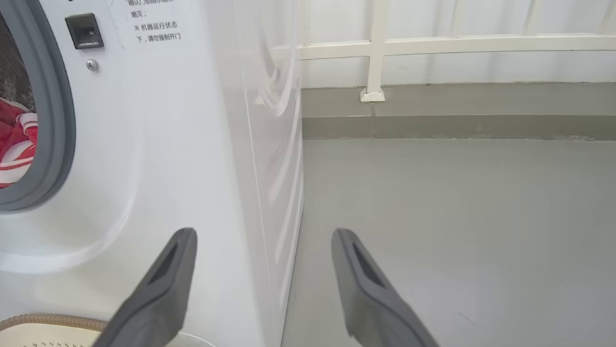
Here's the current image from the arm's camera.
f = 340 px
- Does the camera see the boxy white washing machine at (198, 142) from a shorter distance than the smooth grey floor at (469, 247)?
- yes
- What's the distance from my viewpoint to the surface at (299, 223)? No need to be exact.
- 72 cm
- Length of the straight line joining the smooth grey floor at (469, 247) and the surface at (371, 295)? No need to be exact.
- 70 cm
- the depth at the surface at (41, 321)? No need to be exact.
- 38 cm
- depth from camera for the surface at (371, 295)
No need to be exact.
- 8 cm
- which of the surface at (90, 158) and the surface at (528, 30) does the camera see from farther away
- the surface at (528, 30)
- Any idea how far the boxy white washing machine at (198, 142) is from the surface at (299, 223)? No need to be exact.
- 50 cm
